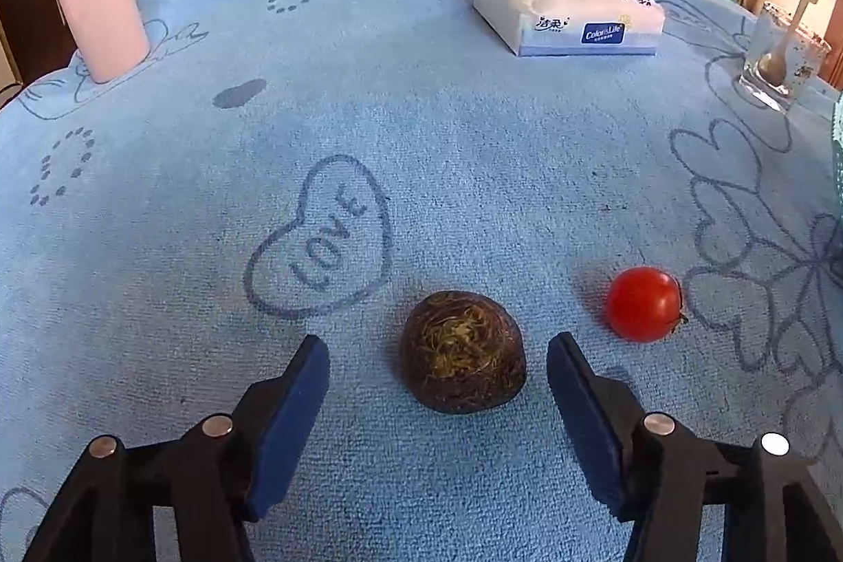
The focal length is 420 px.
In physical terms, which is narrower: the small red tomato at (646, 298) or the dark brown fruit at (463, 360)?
small red tomato
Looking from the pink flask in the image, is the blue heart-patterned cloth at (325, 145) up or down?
down
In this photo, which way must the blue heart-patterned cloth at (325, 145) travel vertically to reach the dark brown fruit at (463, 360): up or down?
down
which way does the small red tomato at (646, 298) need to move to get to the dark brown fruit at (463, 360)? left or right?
left
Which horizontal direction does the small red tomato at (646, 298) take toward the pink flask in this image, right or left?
left
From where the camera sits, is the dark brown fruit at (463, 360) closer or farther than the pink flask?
closer
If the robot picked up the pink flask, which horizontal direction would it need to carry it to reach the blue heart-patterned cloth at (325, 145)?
right
